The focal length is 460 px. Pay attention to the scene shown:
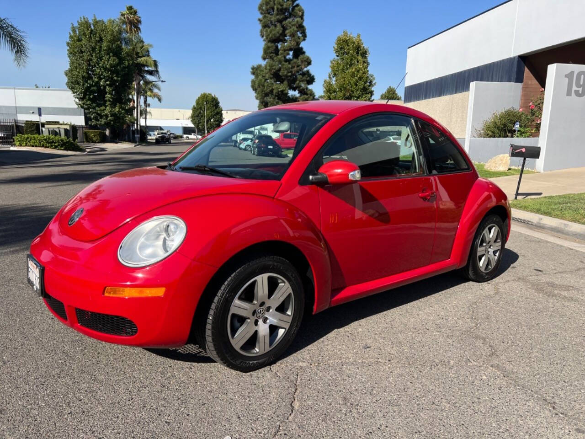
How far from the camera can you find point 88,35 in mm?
39531

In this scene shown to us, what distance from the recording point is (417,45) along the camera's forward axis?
108 ft

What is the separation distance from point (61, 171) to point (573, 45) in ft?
71.2

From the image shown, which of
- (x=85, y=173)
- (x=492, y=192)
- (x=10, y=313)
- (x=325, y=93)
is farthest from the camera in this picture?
(x=325, y=93)

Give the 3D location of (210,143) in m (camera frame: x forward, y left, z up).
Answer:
(3.88, 0.68, 0.64)

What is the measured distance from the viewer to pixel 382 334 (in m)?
3.44

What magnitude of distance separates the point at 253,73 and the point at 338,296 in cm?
5243

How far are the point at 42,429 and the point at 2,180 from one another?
12186 mm

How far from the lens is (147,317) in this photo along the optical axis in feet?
8.14

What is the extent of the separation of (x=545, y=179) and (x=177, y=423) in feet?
42.6

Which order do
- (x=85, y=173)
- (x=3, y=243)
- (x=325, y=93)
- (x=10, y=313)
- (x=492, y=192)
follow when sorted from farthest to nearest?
(x=325, y=93)
(x=85, y=173)
(x=3, y=243)
(x=492, y=192)
(x=10, y=313)

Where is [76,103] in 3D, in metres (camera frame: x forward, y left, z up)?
(41.59, 19.34, 10.38)

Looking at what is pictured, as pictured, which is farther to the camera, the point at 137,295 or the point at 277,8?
the point at 277,8

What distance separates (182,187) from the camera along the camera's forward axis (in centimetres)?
287

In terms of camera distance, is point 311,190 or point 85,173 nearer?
point 311,190

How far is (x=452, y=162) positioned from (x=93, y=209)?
300 cm

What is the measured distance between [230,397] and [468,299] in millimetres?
2543

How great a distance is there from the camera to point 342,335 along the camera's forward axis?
3391 millimetres

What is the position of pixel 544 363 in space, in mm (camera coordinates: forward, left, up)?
(3092, -1675, -960)

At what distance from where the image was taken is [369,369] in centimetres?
294

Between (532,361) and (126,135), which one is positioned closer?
(532,361)

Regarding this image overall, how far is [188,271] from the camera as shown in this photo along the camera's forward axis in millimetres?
2469

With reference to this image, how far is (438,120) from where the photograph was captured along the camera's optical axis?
93.7 feet
